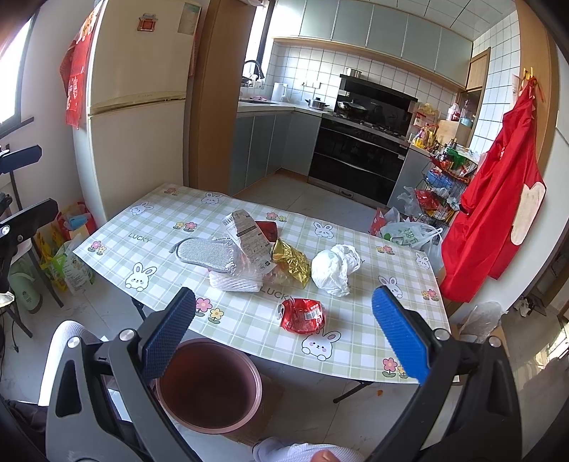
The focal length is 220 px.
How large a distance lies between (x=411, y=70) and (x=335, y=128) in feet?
4.027

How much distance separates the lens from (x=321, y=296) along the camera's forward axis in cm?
55.8

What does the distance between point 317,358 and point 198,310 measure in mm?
286

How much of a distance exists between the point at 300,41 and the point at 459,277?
273.8cm

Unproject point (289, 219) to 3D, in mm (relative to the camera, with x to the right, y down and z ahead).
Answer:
(19, -44, 838)

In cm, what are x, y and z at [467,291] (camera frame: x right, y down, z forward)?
(79.0, 26.6, 67.5)

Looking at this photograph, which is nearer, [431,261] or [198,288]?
[198,288]

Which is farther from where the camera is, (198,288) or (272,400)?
(272,400)

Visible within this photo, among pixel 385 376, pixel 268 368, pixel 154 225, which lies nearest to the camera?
pixel 385 376

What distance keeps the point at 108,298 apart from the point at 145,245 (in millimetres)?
655

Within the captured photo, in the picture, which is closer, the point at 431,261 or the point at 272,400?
the point at 272,400

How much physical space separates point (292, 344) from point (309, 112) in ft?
7.000

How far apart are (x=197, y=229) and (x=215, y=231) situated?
0.211 feet

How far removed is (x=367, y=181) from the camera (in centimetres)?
212.7

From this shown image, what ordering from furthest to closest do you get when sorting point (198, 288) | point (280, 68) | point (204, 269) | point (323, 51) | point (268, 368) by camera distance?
point (280, 68) > point (323, 51) > point (268, 368) > point (204, 269) > point (198, 288)

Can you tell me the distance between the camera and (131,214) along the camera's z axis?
26.79 inches

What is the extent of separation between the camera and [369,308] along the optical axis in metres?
0.546

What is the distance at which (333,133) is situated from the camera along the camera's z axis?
201.7cm

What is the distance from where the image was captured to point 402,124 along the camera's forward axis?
2.013m

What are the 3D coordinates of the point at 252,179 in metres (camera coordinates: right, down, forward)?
(-0.284, -0.464, 1.915)

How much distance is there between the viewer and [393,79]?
73.42 inches

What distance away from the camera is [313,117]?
6.561ft

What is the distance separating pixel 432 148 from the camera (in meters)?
1.743
